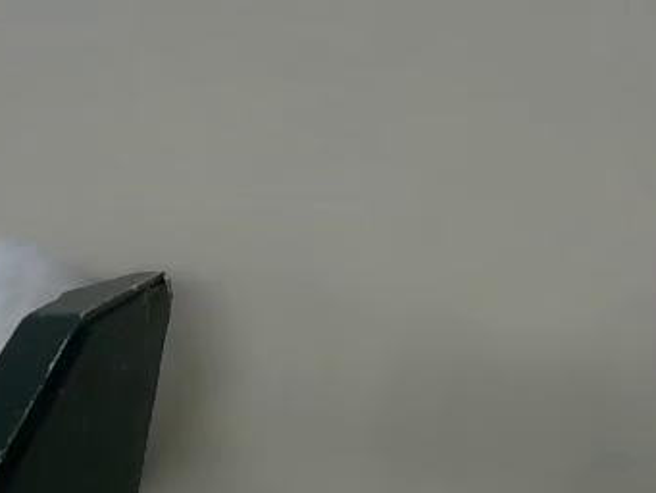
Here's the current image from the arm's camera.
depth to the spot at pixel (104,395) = 8 cm
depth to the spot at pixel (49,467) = 7 cm
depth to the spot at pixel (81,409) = 7 cm
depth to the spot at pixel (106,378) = 8 cm
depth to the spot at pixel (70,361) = 7 cm
